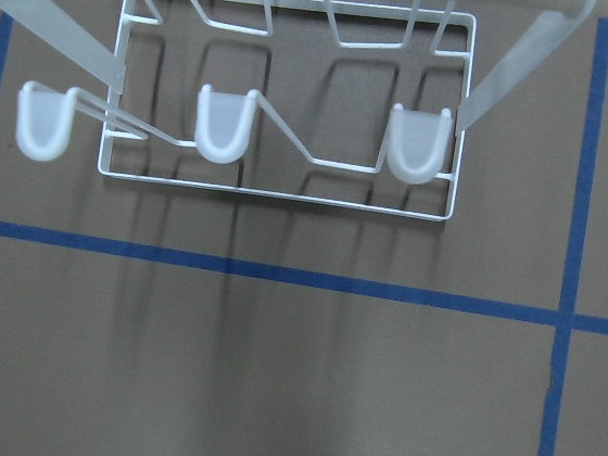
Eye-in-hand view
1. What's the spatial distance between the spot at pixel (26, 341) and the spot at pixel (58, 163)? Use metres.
Approximately 0.121 m.
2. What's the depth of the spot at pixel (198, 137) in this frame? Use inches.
Approximately 6.9 in.
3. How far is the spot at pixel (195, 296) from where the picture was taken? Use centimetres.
Approximately 33.1 cm.
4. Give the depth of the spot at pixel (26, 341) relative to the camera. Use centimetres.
Approximately 33.6 cm.
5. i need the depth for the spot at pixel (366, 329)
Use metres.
Approximately 0.324 m.
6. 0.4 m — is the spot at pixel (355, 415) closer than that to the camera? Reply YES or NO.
YES.
